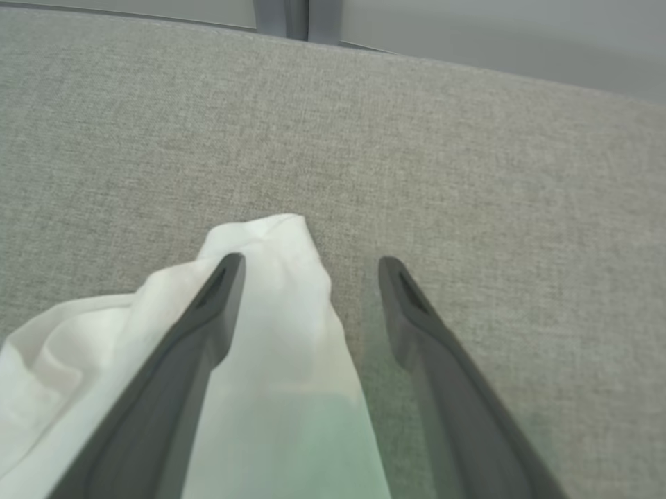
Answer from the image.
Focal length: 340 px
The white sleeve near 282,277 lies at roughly 11 cm from the camera.
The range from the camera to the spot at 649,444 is 11 cm.
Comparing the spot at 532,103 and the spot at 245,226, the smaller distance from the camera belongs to the spot at 245,226.
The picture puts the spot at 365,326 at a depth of 11 cm.
